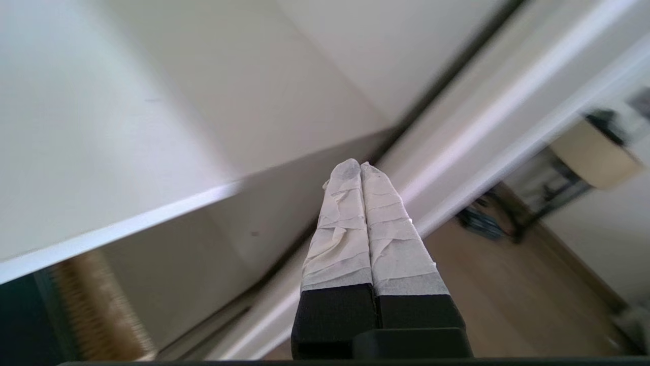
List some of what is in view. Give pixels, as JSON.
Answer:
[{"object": "tan wicker basket", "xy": [97, 310]}, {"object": "dark green bag", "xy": [20, 315]}, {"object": "white shelf", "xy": [127, 153]}, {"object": "desk", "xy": [594, 157]}]

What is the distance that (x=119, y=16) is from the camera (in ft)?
0.853

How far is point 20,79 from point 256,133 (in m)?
0.143

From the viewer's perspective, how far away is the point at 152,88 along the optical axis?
234mm

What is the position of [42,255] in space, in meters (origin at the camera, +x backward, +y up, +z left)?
(-0.149, -0.031, 0.129)

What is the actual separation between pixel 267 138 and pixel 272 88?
0.070 m

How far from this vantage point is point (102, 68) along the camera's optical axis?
22.0 centimetres

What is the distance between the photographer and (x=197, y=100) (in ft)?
0.831

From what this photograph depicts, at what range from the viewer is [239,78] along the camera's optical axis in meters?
0.299

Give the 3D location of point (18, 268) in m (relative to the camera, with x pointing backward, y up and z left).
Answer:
(-0.144, -0.035, 0.136)

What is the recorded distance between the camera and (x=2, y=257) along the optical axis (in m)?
0.136

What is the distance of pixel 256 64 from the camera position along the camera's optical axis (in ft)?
1.067

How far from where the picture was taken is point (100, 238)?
17.1 centimetres
